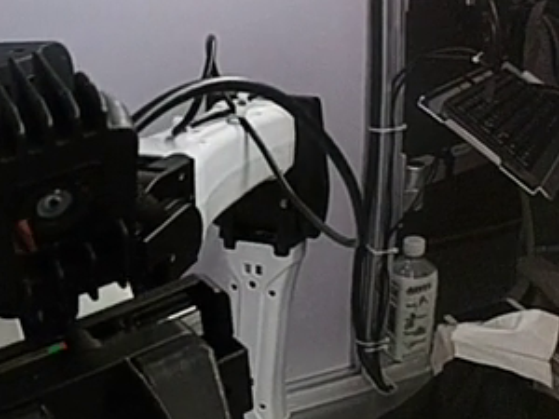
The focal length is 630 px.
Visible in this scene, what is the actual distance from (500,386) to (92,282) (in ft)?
2.25

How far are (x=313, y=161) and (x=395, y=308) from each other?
0.45 meters

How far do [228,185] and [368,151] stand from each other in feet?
1.41

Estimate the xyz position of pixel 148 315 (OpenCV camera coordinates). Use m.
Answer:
(-0.037, 0.031, 0.176)

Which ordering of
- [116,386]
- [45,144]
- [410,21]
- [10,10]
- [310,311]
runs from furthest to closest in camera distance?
[310,311], [410,21], [10,10], [116,386], [45,144]

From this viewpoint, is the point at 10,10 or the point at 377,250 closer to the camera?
the point at 10,10

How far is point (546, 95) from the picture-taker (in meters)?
0.92

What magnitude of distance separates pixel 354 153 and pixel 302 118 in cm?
31.4

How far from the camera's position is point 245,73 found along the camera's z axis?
2.254 ft

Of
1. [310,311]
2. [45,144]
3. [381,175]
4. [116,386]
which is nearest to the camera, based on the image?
[45,144]

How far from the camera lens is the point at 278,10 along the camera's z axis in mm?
675

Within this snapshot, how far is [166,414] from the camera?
0.462 ft

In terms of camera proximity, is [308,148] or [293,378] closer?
[308,148]

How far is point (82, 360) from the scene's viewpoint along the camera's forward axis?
15.3 cm

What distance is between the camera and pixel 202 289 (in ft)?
0.61

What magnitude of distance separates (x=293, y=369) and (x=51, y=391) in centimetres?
75.8

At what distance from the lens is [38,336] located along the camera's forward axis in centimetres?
15.9

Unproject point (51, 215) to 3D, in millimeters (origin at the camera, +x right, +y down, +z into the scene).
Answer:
(-44, 1, 116)

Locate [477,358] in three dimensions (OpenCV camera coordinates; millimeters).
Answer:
(257, 193, 775)

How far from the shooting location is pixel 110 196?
12.3 cm

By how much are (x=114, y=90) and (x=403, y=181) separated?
0.38 m

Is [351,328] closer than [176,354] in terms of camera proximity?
No

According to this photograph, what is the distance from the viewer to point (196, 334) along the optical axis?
0.541 ft
